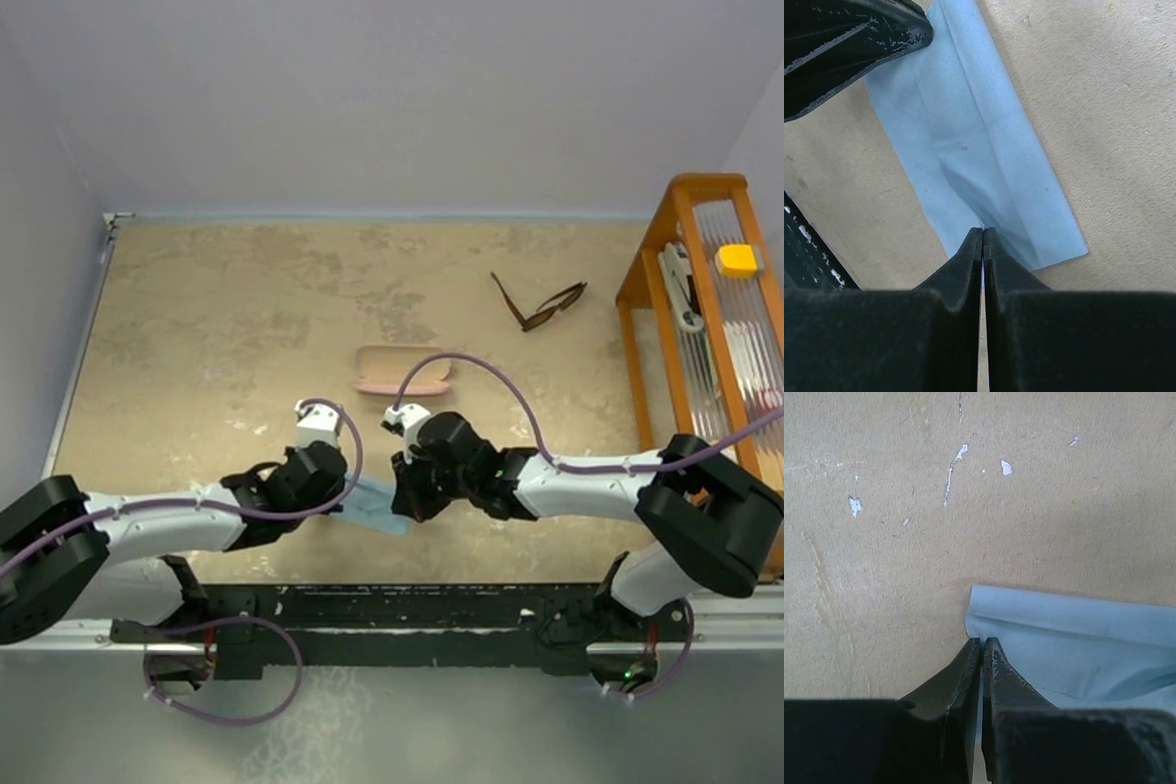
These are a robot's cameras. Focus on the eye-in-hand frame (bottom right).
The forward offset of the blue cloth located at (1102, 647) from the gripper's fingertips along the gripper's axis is 0.6 cm.
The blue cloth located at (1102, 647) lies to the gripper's right.
